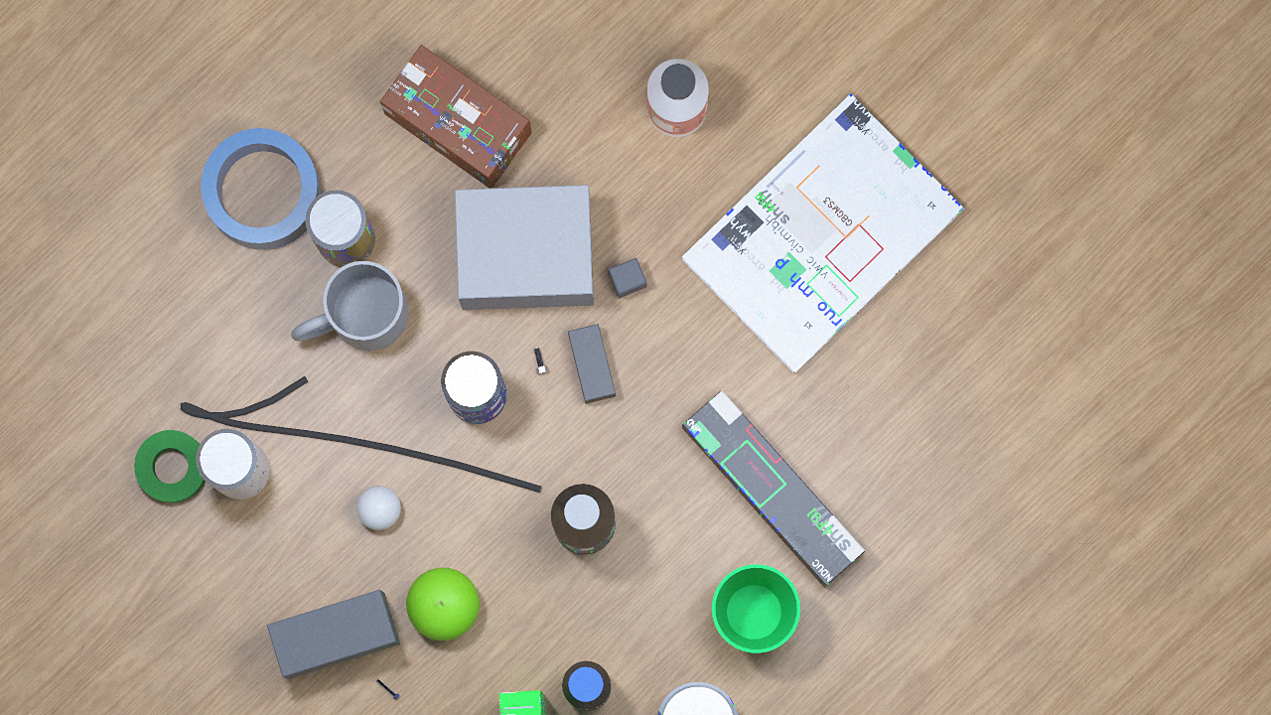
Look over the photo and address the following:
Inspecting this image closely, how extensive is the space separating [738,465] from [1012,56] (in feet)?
1.48

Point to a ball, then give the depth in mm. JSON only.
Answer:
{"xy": [378, 507], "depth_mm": 3760}

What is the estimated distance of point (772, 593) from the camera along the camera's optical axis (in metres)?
3.79

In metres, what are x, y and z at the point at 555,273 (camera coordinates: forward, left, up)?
(3.728, 0.070, 0.074)

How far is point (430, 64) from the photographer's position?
3764 millimetres

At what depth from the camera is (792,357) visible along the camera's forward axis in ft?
12.45

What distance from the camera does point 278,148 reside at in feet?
12.43

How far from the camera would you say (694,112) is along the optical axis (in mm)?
3729

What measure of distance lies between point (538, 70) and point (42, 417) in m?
0.55

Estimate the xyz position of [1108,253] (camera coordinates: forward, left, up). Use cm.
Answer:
(382.2, -42.7, 9.4)

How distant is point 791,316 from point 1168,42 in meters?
0.42

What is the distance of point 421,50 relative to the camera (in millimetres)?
3765

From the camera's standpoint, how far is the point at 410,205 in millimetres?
3828

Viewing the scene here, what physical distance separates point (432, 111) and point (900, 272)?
44.6 cm

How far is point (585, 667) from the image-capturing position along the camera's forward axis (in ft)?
12.06
